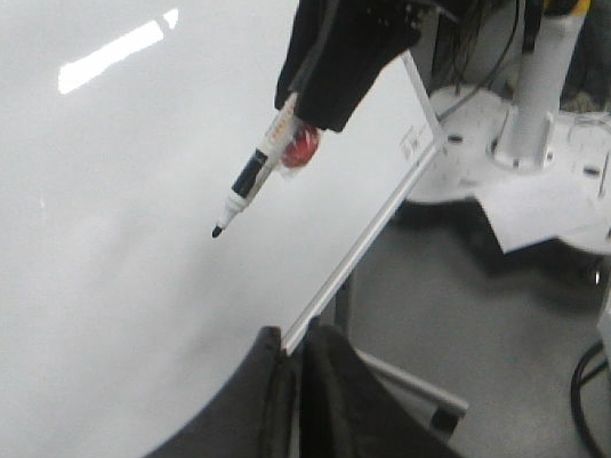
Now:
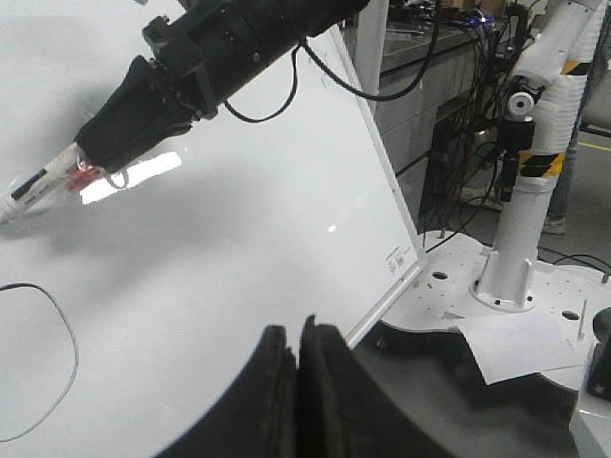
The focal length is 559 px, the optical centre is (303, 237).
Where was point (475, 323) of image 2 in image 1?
[492, 189]
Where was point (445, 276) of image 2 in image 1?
[461, 139]
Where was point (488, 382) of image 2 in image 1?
[505, 250]
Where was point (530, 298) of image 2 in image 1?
[550, 156]
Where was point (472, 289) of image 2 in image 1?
[489, 151]
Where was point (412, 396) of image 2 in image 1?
[429, 267]
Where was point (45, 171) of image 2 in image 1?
moved
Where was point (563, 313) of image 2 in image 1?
[584, 169]
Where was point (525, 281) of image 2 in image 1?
[546, 139]
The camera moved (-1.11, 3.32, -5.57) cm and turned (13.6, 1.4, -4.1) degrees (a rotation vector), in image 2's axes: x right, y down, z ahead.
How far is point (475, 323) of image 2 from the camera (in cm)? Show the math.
In image 1: (492, 189)
Lens distortion: small
With the camera's turn undone = (492, 189) rotated by (-13.6, -1.4, 4.1) degrees = (477, 336)
Shift in y = 336 - 323 = 13 px
Pixels from centre = 336 - 237 = 99 px
Depth = (focal length · move down - pixels from centre · move ahead) / shift = (559 · 3.32 - 99 · (-5.57)) / 13 = (1855.88 - (-551.43)) / 13 = 2407.31 / 13 = 185.2 cm
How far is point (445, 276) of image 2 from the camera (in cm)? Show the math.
In image 1: (461, 139)
Lens distortion: small
With the camera's turn undone = (461, 139) rotated by (-13.6, -1.4, 4.1) degrees = (446, 284)
Shift in y = 284 - 276 = 8 px, too small to triangulate
Estimated depth ≈ 213.8 cm
